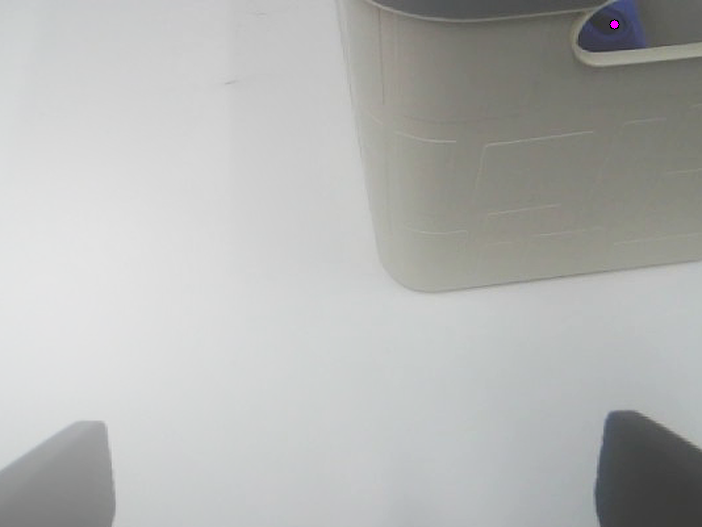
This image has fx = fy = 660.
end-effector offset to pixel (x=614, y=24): 16 centimeters right, then 8 centimeters up, then 32 centimeters forward.
